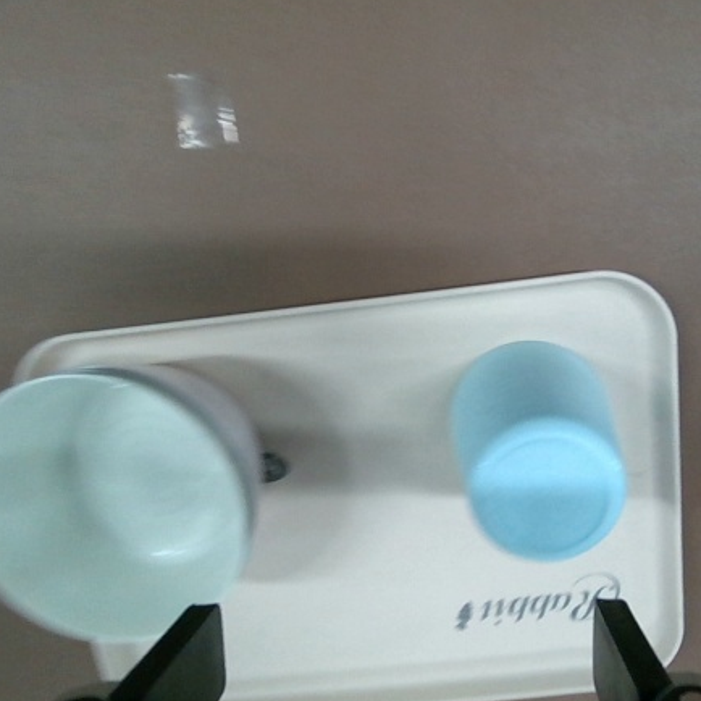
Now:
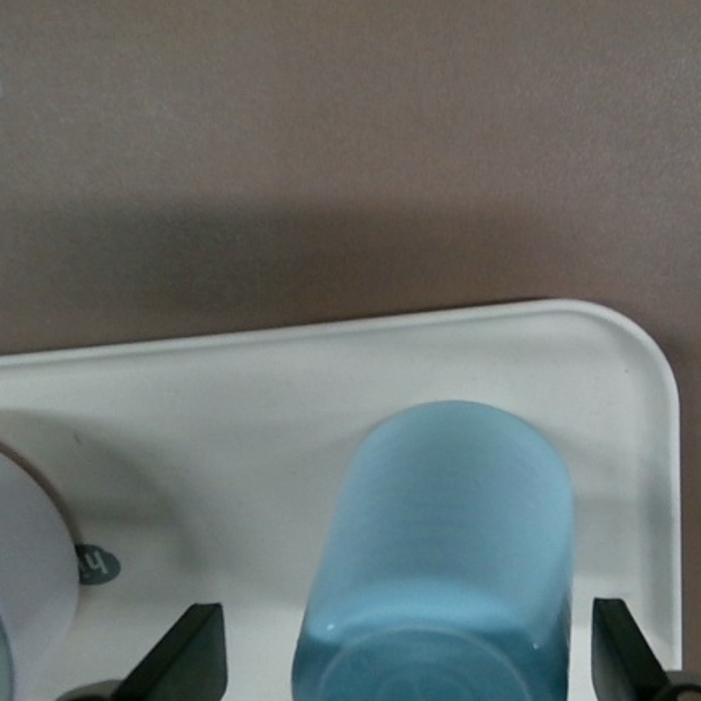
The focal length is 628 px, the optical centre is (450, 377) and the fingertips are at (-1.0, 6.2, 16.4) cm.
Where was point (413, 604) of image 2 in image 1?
[540, 429]
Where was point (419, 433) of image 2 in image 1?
[510, 357]
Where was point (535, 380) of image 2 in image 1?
[580, 324]
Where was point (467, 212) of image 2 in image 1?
[537, 217]
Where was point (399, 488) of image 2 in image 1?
[510, 383]
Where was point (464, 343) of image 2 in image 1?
[533, 301]
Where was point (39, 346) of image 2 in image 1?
[244, 309]
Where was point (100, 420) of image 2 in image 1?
[285, 361]
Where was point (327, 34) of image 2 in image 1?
[452, 103]
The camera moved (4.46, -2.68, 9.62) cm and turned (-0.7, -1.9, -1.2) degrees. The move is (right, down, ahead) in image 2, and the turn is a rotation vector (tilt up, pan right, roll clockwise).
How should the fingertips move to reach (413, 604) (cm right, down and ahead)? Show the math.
Match in image 1: (540, 429)
Lens distortion: small
Without the rotation = (540, 429) rotated by (0.7, 1.9, 1.2) degrees = (560, 424)
Disparity in y = 424 - 604 = -180 px
Pixels from centre = 424 - 377 = 47 px
Depth = (focal length * move down - pixels from centre * move ahead) / disparity = (628 * (-2.68) - 47 * 9.62) / (-180) = (-1683.04 - 452.14) / (-180) = -2135.18 / (-180) = 11.9 cm
Right of the camera = (x - centre x) * depth / focal length = (413 - 450) * 11.9 / 628 = -0.7 cm
Down from the camera = (y - centre y) * depth / focal length = (604 - 377) * 11.9 / 628 = 4.3 cm
From the fingertips = (right, down, depth) - fingertips = (-0.7, 4.3, 11.9) - (-1.0, 6.2, 16.4) = (0.3, -1.9, -4.5) cm
Between the fingers? no
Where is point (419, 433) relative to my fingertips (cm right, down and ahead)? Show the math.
Match in image 1: (510, 357)
Lens distortion: small
Without the rotation = (510, 357) rotated by (0.7, 1.9, 1.2) degrees = (532, 351)
Disparity in x = 532 - 419 = 113 px
Pixels from centre = 532 - 450 = 82 px
Depth = (focal length * move right - pixels from centre * move ahead) / disparity = (628 * 4.46 - 82 * 9.62) / 113 = (2800.88 - 788.84) / 113 = 2012.04 / 113 = 17.8 cm
Right of the camera = (x - centre x) * depth / focal length = (419 - 450) * 17.8 / 628 = -0.9 cm
Down from the camera = (y - centre y) * depth / focal length = (433 - 377) * 17.8 / 628 = 1.6 cm
From the fingertips = (right, down, depth) - fingertips = (-0.9, 1.6, 17.8) - (-1.0, 6.2, 16.4) = (0.1, -4.6, 1.4) cm
Between the fingers? no
